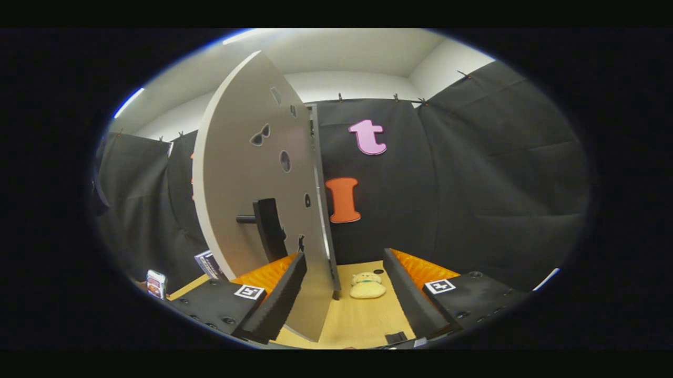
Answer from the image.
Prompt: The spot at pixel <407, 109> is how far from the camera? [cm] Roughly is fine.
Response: about 79 cm

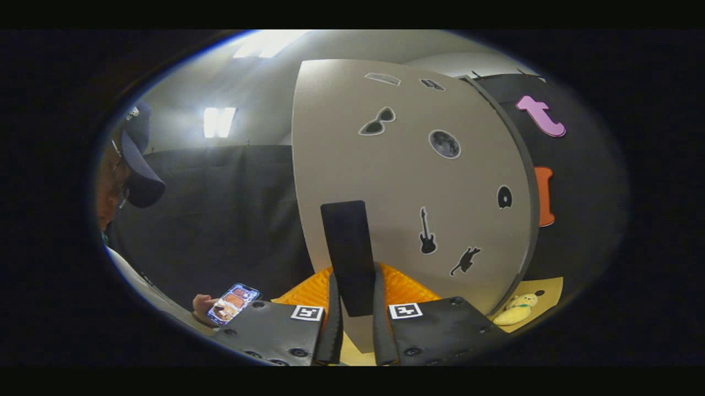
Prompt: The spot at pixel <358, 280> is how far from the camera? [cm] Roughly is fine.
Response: about 12 cm

